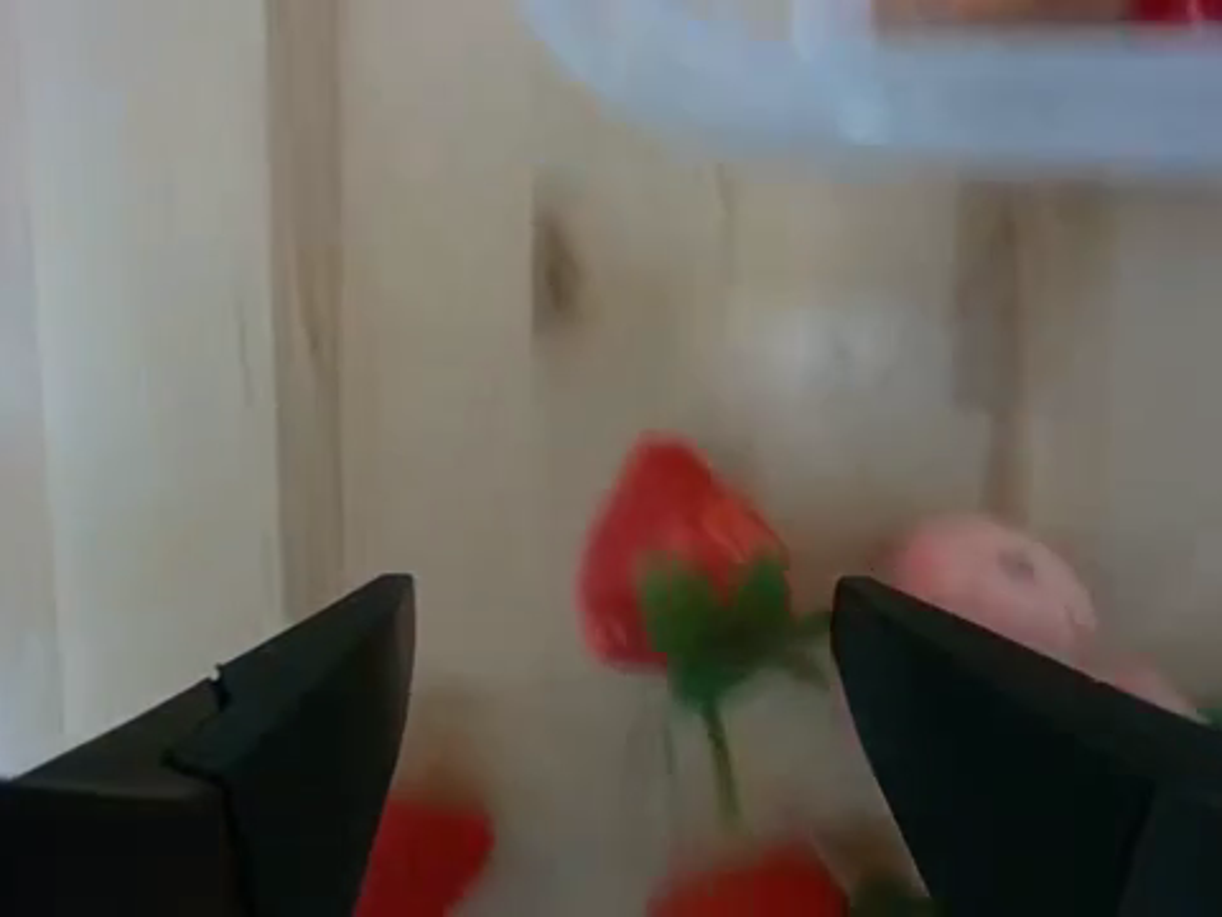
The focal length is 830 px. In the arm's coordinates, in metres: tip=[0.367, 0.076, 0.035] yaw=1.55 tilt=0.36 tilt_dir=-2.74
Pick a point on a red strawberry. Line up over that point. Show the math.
Red strawberry: at (678, 520)
Where the gripper would land: (638, 580)
Offset right in the image ≈ 0.006 m
Offset up in the image ≈ 0.010 m
Image right, in the arm's axes = (cos(yaw), sin(yaw)) = (cos(1.55), sin(1.55)) = (0.021, 1.000)
Image up, in the arm's axes = (-sin(yaw), cos(yaw)) = (-1.000, 0.021)
Move = offset right · image right + offset up · image up = 0.006 · (0.021, 1.000) + 0.010 · (-1.000, 0.021) = (-0.010, 0.006) m
New position = tip + move = (0.367, 0.076) + (-0.010, 0.006) = (0.357, 0.082) m
Length of the move = √((-0.010)² + 0.006²) = 0.012 m
Already lined up (within 0.02 m)? 0.012 < 0.02, so yes
